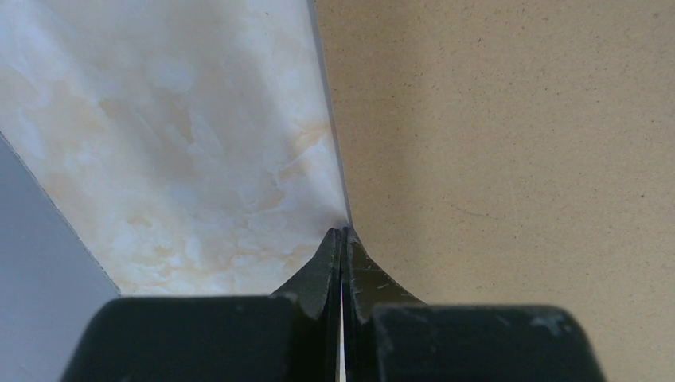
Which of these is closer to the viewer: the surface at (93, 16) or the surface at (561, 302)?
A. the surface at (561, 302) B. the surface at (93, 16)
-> B. the surface at (93, 16)
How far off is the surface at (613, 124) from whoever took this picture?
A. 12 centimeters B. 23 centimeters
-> A. 12 centimeters
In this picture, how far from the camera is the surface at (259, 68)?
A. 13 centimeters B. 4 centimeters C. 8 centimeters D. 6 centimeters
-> A. 13 centimeters
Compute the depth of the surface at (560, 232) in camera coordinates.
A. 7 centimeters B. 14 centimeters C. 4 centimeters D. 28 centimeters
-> B. 14 centimeters
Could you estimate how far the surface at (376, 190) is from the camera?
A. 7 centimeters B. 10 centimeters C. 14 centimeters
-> C. 14 centimeters
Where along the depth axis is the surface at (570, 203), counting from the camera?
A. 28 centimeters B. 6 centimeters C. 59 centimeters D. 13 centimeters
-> D. 13 centimeters
